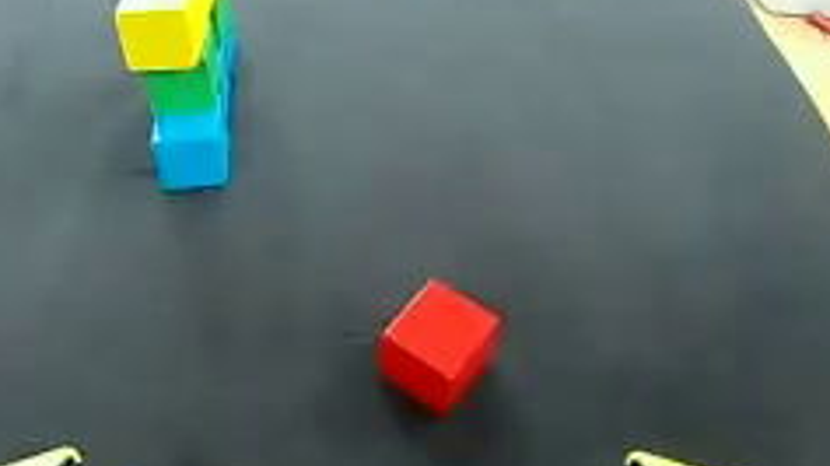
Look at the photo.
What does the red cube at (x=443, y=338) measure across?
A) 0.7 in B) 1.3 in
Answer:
B) 1.3 in
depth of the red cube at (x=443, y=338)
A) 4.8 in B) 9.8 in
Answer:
B) 9.8 in
